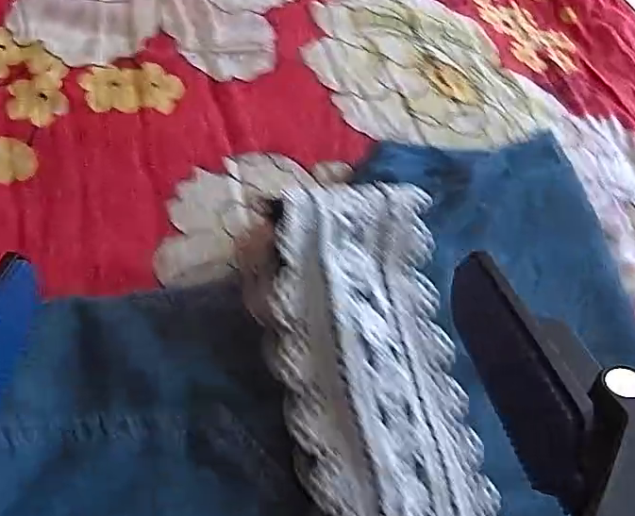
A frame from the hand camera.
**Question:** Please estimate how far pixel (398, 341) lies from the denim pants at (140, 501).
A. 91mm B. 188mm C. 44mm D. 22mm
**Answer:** A

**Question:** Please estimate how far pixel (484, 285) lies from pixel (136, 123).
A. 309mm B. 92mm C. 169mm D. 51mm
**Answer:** C

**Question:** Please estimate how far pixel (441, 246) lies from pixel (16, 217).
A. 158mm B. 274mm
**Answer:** A

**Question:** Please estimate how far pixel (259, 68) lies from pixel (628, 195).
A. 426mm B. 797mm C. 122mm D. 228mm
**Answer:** D

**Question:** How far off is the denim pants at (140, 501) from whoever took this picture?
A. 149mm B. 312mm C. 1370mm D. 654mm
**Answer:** A

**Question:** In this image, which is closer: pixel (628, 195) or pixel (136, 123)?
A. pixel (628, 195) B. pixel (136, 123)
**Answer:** B

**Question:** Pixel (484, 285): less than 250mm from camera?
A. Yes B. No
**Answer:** A

